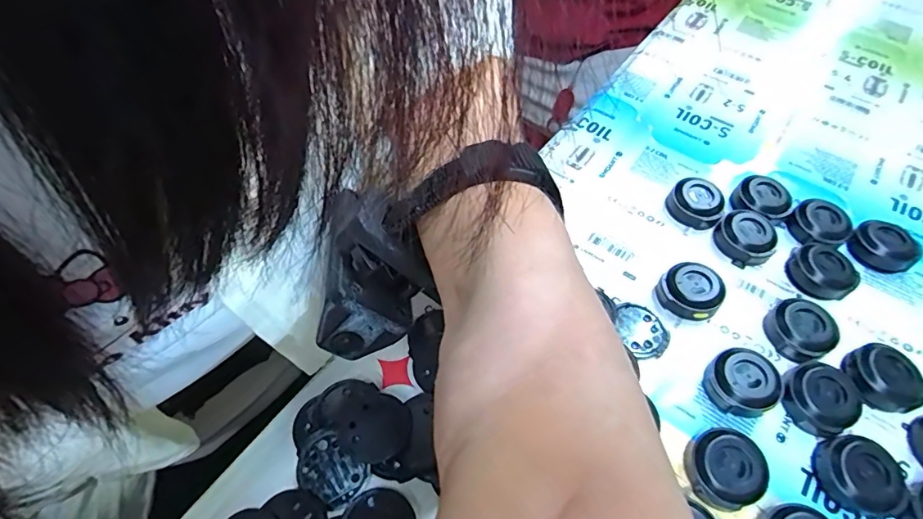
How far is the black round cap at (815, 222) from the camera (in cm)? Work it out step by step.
Edge pixels: (786, 222), (851, 222)
Actual size ≈ 3.7 cm
Size in the image = 851 − 786 = 65 px
Focal length ≈ 500 px
Distance from the camera = focal length × actual size ÷ size in the image = 500 × 3.7 ÷ 65 = 28.5 cm
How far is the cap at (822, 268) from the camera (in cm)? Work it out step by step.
Edge pixels: (785, 272), (858, 273)
Actual size ≈ 3.9 cm
Size in the image = √((858 − 785)² + (273 − 272)²) = 73 px
Distance from the camera = focal length × actual size ÷ size in the image = 500 × 3.9 ÷ 73 = 26.7 cm
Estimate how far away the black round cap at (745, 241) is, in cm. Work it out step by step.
Edge pixels: (713, 238), (777, 238)
Actual size ≈ 3.6 cm
Size in the image = 777 − 713 = 64 px
Distance from the camera = focal length × actual size ÷ size in the image = 500 × 3.6 ÷ 64 = 28.1 cm
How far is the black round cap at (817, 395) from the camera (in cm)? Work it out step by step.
Edge pixels: (782, 401), (861, 401)
Actual size ≈ 3.6 cm
Size in the image = 861 − 782 = 79 px
Distance from the camera = focal length × actual size ÷ size in the image = 500 × 3.6 ÷ 79 = 22.8 cm
